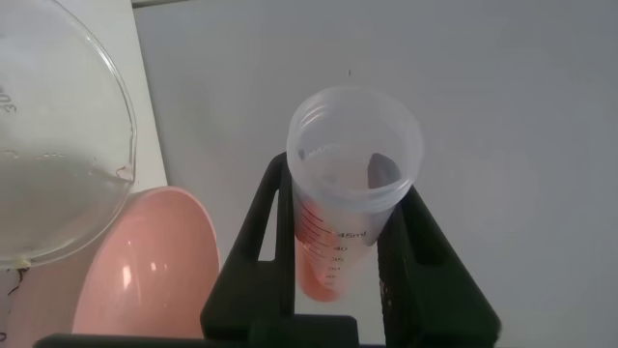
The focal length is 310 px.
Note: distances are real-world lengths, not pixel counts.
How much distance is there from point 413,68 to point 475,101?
62 millimetres

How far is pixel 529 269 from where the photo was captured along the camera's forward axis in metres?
0.31

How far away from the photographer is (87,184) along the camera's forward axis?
134 millimetres

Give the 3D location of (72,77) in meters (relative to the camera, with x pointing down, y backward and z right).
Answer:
(-0.045, -0.139, -0.105)

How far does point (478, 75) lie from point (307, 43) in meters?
0.15

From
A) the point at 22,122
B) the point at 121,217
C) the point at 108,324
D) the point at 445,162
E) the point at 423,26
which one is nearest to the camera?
the point at 22,122

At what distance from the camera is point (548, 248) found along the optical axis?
300mm

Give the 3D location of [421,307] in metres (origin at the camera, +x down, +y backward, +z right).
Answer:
(0.028, -0.067, 0.025)

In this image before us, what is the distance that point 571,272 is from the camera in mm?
304

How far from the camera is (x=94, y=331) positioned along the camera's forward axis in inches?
8.32

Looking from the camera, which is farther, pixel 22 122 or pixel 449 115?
pixel 449 115

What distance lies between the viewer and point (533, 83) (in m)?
0.26

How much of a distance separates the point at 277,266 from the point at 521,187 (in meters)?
0.29

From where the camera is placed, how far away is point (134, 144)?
280 mm

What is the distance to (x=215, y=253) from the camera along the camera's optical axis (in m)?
0.27

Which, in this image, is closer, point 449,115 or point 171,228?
point 171,228

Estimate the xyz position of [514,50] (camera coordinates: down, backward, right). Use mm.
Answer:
(-105, -257, 172)

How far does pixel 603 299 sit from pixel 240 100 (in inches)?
15.93

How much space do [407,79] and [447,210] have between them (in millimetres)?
129

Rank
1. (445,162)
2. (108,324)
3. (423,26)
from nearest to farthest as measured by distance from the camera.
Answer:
(108,324) < (423,26) < (445,162)

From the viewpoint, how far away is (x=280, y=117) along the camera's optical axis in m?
0.30

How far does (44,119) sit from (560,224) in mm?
391
